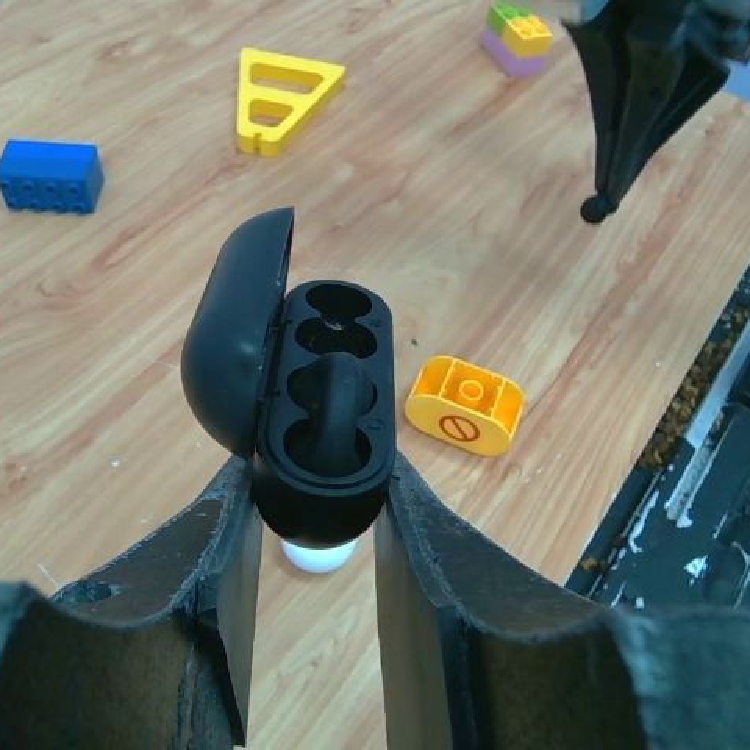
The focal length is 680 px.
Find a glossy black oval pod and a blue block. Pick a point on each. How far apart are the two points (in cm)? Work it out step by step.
Glossy black oval pod: at (285, 358), depth ≈ 12.6 cm
Blue block: at (46, 172), depth ≈ 46.9 cm
Gap in the image plane ≈ 23.6 cm
Depth gap = 46.9 - 12.6 = 34.3 cm
Distance = sqrt(gap in the image plane^2 + depth gap^2) = sqrt(23.6^2 + 34.3^2) = 41.6 cm
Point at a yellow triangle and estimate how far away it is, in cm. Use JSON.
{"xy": [289, 85], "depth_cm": 59.9}
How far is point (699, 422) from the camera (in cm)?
43.1
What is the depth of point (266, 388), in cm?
11.5
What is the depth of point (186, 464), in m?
0.39
